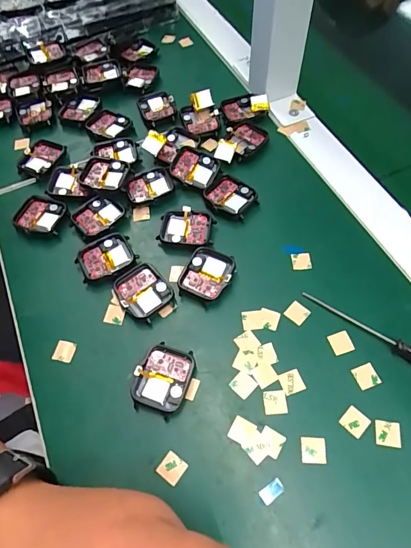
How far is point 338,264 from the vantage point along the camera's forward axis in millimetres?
319

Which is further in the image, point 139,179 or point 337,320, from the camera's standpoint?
point 139,179

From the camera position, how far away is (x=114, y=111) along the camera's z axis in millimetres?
418

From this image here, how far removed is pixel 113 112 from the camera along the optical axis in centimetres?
41.6

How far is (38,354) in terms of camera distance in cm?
29.0

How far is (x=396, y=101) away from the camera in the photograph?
157.8 cm

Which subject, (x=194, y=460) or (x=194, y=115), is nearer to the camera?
(x=194, y=460)

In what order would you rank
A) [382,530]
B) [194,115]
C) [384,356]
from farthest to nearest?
1. [194,115]
2. [384,356]
3. [382,530]

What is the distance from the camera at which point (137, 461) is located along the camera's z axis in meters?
0.254

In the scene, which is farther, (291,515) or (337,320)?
(337,320)

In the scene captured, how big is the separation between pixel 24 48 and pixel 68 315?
1.177 ft

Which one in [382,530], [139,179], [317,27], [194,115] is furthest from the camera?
[317,27]

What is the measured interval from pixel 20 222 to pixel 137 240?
10.7 centimetres

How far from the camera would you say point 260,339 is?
0.291 metres

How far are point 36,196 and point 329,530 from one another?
34.9 cm

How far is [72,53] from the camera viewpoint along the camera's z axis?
46.6 cm

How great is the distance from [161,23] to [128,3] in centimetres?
4.5

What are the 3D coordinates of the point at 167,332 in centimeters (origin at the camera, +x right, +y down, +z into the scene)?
(-3.0, 4.5, 30.2)

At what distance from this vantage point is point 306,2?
0.346m

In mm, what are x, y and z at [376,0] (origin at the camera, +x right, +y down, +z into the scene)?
(529, -848, 1197)

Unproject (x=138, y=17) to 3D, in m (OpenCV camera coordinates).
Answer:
(-0.086, -0.329, 0.495)

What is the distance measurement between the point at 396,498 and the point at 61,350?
246mm

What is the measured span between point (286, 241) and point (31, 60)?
1.206 feet
